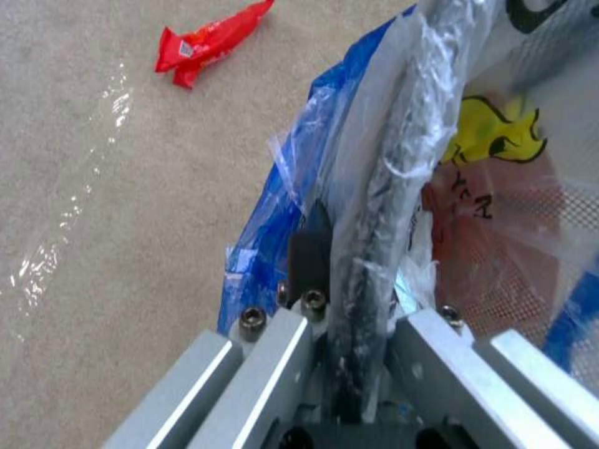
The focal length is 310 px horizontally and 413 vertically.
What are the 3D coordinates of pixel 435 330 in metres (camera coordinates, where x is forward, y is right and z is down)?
(0.081, 0.037, 0.022)

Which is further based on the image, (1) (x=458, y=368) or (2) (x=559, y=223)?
(2) (x=559, y=223)

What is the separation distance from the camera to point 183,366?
7.6cm

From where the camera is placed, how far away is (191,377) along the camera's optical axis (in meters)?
0.07

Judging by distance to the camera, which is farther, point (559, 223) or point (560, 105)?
point (559, 223)

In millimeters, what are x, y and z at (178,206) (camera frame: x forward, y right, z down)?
(413, -161, -16)

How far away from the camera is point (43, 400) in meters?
0.32

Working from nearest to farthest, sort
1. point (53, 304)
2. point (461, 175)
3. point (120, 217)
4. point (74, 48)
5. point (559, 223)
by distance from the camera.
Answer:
1. point (559, 223)
2. point (461, 175)
3. point (53, 304)
4. point (120, 217)
5. point (74, 48)

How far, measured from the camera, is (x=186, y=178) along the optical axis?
427 millimetres

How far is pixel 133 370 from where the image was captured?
345 mm

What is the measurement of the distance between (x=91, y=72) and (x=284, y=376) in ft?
1.65

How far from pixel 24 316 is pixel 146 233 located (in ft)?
0.45

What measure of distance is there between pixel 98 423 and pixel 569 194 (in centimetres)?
43.1

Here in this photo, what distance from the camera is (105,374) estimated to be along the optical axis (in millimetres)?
336

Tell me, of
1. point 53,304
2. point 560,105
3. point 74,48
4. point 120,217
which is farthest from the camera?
point 74,48

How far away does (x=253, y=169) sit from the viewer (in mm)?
457

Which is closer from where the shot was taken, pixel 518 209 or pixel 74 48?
pixel 518 209

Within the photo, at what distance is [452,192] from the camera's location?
22.7 cm

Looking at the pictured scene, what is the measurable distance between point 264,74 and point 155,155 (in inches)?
8.13

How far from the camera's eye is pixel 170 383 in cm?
7.2

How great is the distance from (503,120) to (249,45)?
1.465 feet

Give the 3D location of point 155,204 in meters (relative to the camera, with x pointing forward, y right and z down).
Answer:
(0.406, -0.189, -0.019)

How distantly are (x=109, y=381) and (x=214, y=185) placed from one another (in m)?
0.22
